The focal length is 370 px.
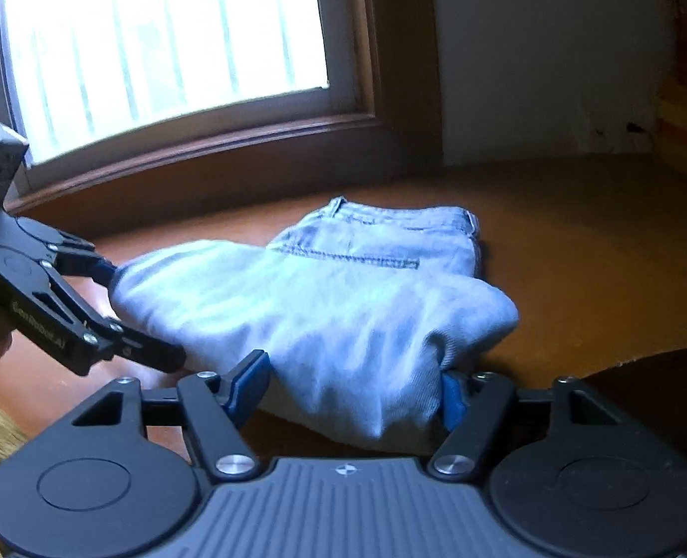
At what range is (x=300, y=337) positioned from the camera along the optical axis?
171 mm

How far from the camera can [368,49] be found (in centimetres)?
43.9

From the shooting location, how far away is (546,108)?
0.504 meters

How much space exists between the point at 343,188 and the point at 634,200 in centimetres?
42.7

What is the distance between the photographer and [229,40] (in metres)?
0.461

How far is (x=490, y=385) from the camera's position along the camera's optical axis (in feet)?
0.322

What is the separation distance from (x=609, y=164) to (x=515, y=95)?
0.244m

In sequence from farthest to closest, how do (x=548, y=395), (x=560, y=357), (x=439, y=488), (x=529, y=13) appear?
1. (x=529, y=13)
2. (x=560, y=357)
3. (x=548, y=395)
4. (x=439, y=488)

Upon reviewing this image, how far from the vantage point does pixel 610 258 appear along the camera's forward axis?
0.299 meters

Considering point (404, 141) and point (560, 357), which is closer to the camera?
point (560, 357)

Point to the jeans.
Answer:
[327,309]

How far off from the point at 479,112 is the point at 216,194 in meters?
0.399

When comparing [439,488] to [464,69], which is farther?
[464,69]

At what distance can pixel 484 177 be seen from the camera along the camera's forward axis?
1.649ft

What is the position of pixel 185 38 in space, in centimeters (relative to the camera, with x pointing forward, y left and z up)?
(44.4, 24.5, 36.6)

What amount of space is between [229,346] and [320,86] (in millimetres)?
473

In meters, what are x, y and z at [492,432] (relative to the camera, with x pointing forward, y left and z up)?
(0.073, -0.033, -0.034)

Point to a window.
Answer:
(152, 39)

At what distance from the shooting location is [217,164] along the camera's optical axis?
1.480 ft
